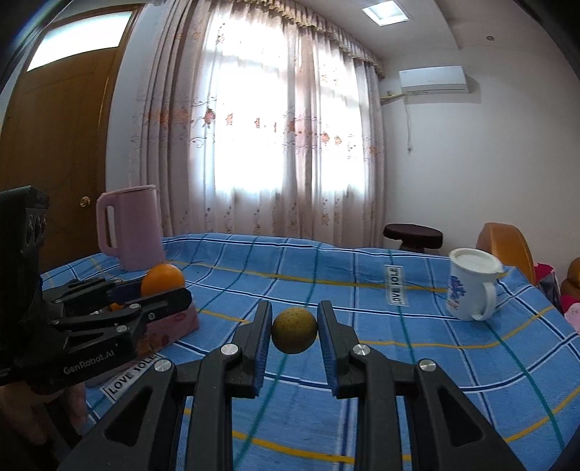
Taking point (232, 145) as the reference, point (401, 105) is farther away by 78 centimetres.
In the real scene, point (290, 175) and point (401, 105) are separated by 181 centimetres, point to point.
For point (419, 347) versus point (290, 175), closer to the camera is point (419, 347).
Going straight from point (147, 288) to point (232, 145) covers 126 centimetres.
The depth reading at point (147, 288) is 14 centimetres.
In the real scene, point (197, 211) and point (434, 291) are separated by 116 centimetres, point to point.
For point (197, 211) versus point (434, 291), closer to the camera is point (434, 291).
